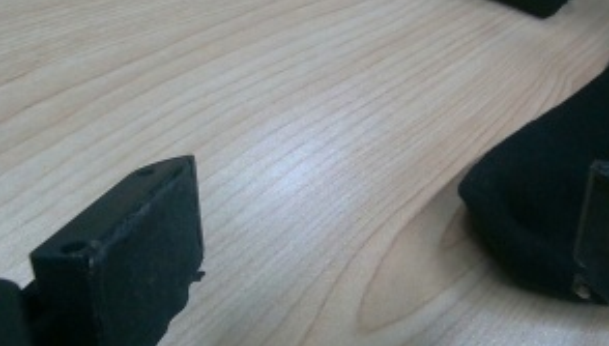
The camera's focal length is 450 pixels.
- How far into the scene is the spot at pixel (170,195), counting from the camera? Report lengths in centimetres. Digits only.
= 8.5
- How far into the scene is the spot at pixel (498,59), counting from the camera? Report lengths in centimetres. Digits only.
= 21.0
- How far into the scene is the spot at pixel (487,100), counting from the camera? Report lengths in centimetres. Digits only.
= 18.9
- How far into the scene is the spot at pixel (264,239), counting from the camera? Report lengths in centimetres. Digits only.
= 13.3
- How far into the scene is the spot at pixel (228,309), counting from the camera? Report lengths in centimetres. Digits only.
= 11.9
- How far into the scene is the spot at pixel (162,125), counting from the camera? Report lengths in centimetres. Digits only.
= 15.3
